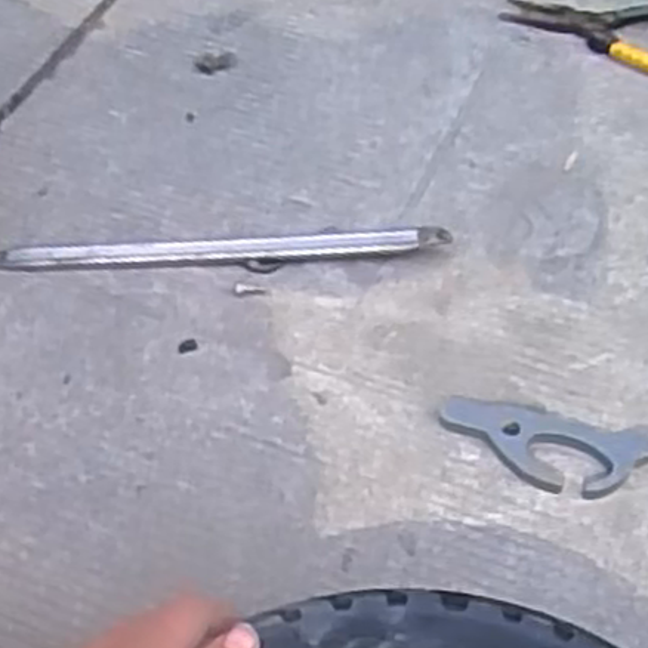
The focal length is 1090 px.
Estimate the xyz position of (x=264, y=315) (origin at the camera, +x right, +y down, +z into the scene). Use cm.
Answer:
(-3.7, -0.4, 67.8)

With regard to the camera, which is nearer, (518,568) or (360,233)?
(518,568)

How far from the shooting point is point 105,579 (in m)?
0.561

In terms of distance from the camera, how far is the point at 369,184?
2.469 feet

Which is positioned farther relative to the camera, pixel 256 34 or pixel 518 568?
pixel 256 34

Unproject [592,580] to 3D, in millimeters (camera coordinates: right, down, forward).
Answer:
(138, 132, 545)

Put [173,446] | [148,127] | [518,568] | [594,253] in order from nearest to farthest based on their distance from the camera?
1. [518,568]
2. [173,446]
3. [594,253]
4. [148,127]

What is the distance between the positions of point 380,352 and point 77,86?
13.31 inches

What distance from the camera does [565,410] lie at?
2.020ft

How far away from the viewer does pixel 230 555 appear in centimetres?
56.6

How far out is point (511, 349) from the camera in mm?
652

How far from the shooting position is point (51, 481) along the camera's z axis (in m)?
0.602

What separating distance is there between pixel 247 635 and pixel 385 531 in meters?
0.145

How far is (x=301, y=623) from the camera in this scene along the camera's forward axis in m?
0.456

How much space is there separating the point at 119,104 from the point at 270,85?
11.0cm

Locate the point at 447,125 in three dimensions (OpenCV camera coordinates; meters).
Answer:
(0.089, -0.141, 0.789)

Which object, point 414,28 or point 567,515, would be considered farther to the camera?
point 414,28

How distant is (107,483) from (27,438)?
0.192 feet

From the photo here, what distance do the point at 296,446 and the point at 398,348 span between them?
9.2 centimetres

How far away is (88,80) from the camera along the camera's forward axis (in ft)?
2.742

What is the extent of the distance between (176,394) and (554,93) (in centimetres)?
36.7

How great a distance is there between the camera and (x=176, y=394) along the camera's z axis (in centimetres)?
63.9

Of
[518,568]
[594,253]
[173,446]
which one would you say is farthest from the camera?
[594,253]
